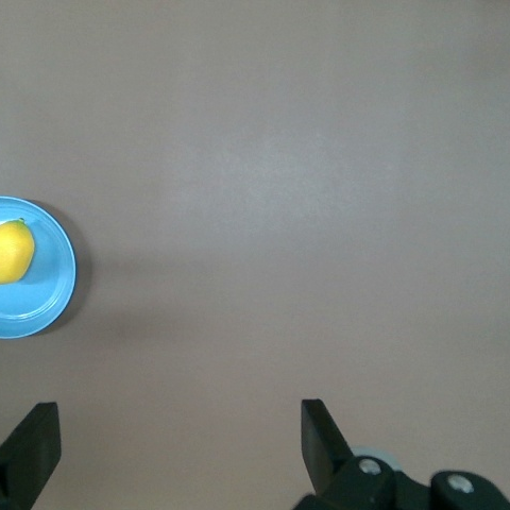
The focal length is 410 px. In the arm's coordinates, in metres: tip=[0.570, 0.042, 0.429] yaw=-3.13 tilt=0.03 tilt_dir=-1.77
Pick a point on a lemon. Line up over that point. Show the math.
Lemon: pixel (6, 252)
Spot straight below the gripper: (196, 271)
Gap right in the image ≈ -0.243 m
Gap up in the image ≈ 0.037 m
Image right, in the arm's axes = (cos(yaw), sin(yaw)) = (cos(-3.13), sin(-3.13)) = (-1.000, -0.012)
Image up, in the arm's axes = (-sin(yaw), cos(yaw)) = (0.012, -1.000)
Move = gap right · image right + gap up · image up = -0.243 · (-1.000, -0.012) + 0.037 · (0.012, -1.000) = (0.243, -0.034) m
New position = tip + move = (0.570, 0.042) + (0.243, -0.034) = (0.813, 0.008) m
Length of the move = √(0.243² + (-0.034)²) = 0.245 m
Lined up before moving (within 0.02 m)? 0.245 ≥ 0.02, so no
